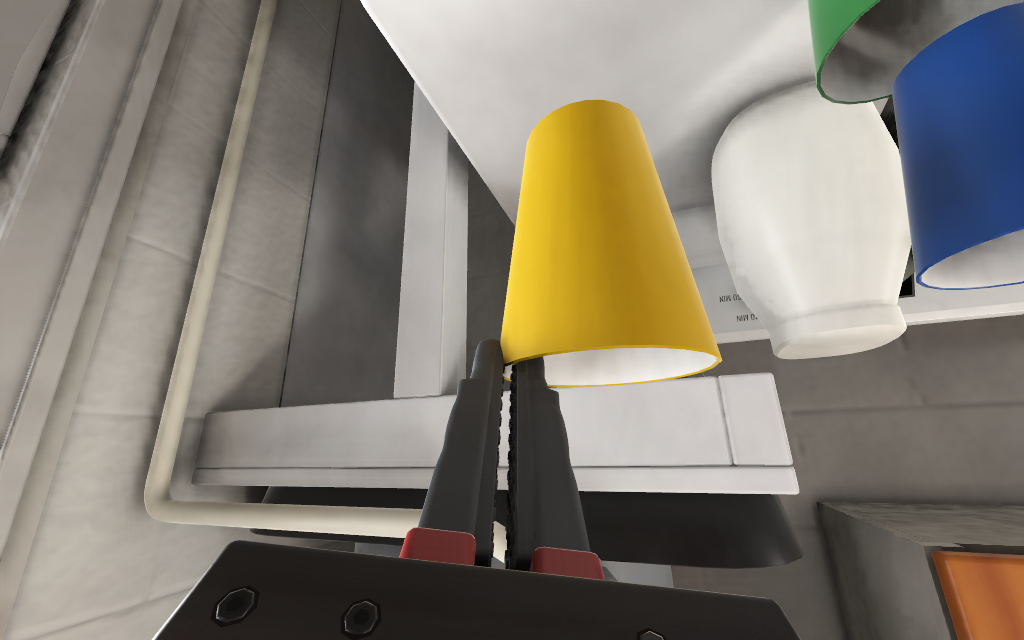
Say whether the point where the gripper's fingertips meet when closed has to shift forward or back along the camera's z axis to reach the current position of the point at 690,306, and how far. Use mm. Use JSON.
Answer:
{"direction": "back", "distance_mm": 32}

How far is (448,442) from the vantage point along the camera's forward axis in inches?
3.83

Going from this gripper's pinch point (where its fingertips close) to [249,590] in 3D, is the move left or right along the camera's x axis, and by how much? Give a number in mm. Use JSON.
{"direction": "left", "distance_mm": 31}

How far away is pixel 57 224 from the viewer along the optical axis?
399 millimetres

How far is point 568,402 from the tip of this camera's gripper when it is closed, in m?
0.205

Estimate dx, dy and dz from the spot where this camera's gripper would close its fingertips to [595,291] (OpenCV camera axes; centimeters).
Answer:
(3.0, -2.7, -3.7)

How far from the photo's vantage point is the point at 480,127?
1.369ft

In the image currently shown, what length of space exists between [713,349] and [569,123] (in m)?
0.110

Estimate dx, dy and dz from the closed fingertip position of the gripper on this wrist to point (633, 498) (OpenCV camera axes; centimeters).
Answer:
(11.2, 14.5, 18.5)

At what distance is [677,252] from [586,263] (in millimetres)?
38

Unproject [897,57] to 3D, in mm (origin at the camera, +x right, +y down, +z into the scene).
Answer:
(249, -170, 251)

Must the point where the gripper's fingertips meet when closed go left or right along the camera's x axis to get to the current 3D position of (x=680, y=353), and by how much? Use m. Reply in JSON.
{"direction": "right", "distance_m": 0.079}

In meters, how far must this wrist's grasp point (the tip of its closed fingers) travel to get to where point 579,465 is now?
0.213

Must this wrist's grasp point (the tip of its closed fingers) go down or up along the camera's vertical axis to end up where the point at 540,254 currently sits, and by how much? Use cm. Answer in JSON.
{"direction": "up", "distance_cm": 4.2}

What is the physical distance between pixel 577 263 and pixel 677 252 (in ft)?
0.133

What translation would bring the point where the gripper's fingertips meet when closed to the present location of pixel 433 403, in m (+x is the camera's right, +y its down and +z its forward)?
(-0.080, 0.070, 0.237)

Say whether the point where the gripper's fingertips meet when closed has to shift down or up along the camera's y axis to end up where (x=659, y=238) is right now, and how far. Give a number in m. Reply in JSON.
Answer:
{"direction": "up", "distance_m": 0.047}

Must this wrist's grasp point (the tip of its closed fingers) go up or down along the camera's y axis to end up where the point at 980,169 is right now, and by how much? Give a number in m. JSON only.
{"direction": "up", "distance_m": 0.083}

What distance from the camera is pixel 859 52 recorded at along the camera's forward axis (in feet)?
0.856

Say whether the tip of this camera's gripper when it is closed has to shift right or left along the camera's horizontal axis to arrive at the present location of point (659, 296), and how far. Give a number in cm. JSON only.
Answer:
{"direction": "right", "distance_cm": 5.1}
